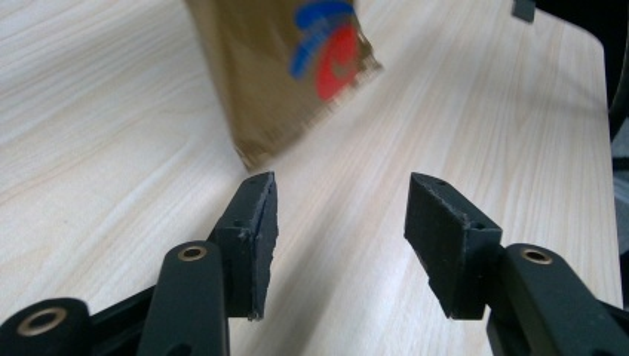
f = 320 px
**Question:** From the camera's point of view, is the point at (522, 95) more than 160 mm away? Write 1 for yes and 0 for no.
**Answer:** 1

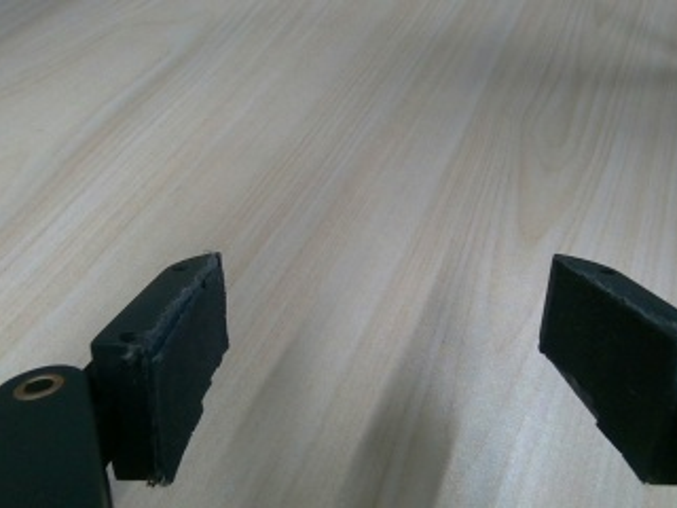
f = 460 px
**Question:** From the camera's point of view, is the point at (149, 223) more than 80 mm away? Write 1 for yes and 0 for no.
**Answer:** 1

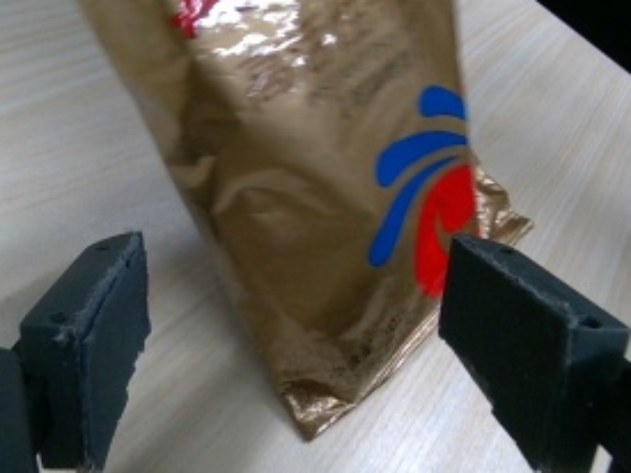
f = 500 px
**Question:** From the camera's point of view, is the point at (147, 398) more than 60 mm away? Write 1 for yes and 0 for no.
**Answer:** 1

